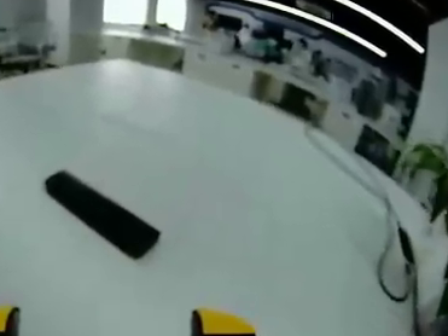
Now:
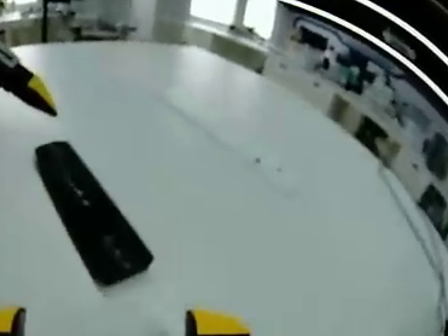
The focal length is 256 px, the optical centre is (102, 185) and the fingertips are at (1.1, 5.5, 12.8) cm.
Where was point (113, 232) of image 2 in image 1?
[121, 219]
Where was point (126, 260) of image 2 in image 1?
[137, 239]
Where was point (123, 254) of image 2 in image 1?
[135, 234]
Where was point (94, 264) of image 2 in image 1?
[121, 245]
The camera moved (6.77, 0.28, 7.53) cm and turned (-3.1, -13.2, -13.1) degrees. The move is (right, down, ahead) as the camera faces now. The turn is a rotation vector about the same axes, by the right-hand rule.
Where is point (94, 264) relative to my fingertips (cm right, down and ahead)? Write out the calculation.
Same point in image 1: (121, 245)
Lens distortion: small
Corrected for the turn = (121, 245) rotated by (3.1, 13.2, 13.1) degrees = (168, 242)
Parallax in x = 168 - 94 = 74 px
Pixels from centre = 168 - 102 = 66 px
Depth = (focal length * move right - pixels from centre * move ahead) / parallax = (256 * 6.77 - 66 * 7.53) / 74 = (1733.12 - 496.98) / 74 = 1236.14 / 74 = 16.7 cm
Right of the camera: about -0.5 cm
Down from the camera: about 5.3 cm
Offset = (right, down, depth) - fingertips = (-0.5, 5.3, 16.7) - (1.1, 5.5, 12.8) = (-1.6, -0.2, 3.9) cm
Between the fingers? no
